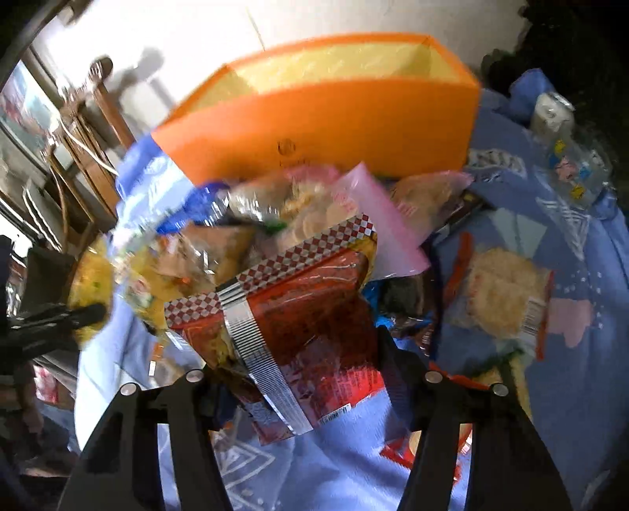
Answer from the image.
> how far away is the red snack pack at 299,326 from the camera in this shot
A) 19 millimeters B) 40 millimeters C) 82 millimeters D) 10 millimeters
C
> Which is more close to camera, point 510,216 or point 140,329?
A) point 140,329 B) point 510,216
B
> Find the distance between point 334,269 and the camera.
A) 57 millimeters B) 124 millimeters C) 185 millimeters D) 84 millimeters
D
> how far between point 140,329 and the red snack pack at 299,326
A) 1729 millimeters B) 493 millimeters C) 264 millimeters D) 924 millimeters
C
> Say the depth of point 377,385.
A) 110 millimeters B) 240 millimeters
A
> Is point 325,120 more than 100 millimeters from where the picture was taken?
A) No B) Yes
B
> i need the depth for point 234,179
A) 388 millimeters B) 255 millimeters
B
